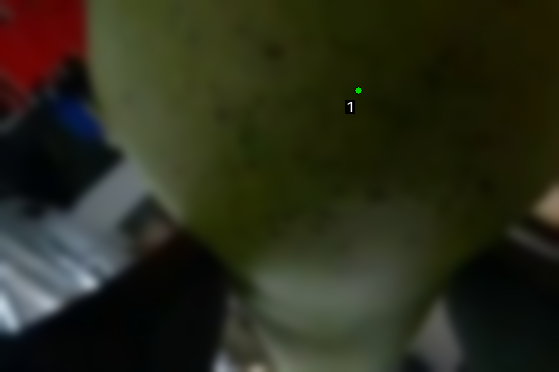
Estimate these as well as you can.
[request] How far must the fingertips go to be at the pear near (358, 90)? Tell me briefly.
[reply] Distance is 53 mm.
